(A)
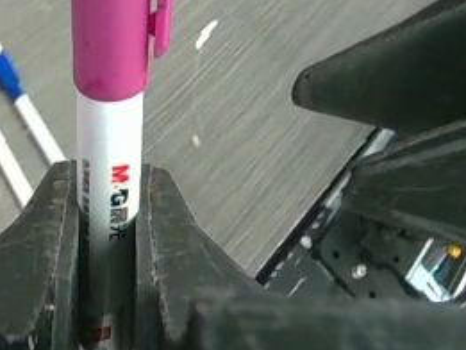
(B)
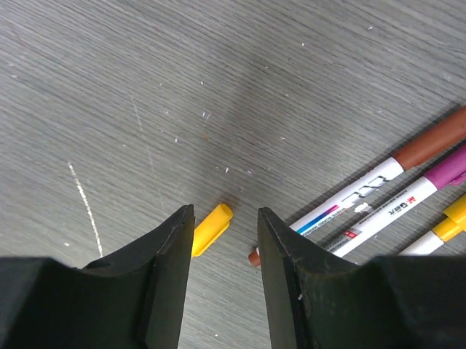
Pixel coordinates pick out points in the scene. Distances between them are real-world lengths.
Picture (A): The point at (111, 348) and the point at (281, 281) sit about 393 mm from each other.
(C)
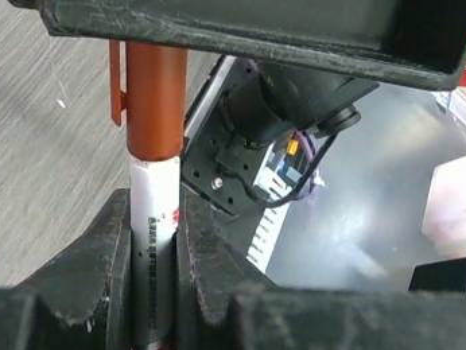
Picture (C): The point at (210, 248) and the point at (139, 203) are 17 mm apart.
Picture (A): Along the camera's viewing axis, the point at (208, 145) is 518 mm out.
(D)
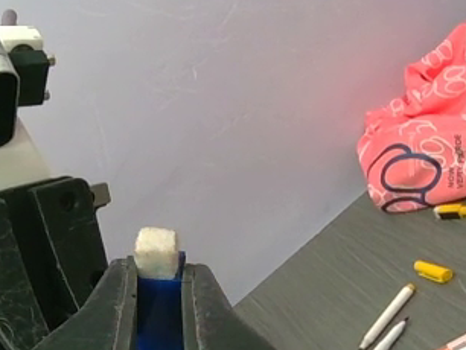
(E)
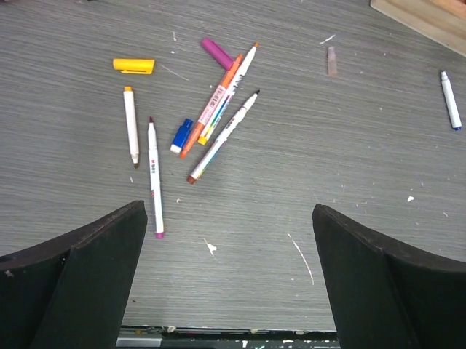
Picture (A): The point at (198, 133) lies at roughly 517 mm from the camera.
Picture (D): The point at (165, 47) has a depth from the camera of 747 mm.
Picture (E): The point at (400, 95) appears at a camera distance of 377 mm.
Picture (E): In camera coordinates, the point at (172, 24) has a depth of 314 mm.
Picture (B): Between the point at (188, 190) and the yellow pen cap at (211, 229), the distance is 28 mm.
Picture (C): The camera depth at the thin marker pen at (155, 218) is 107 mm.
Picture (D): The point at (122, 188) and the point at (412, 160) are 351 mm apart.
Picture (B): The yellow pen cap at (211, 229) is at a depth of 172 mm.
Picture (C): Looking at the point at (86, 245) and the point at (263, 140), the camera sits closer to the point at (86, 245).
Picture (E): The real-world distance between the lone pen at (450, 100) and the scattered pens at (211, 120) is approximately 332 mm.
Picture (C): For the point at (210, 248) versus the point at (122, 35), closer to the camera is the point at (122, 35).
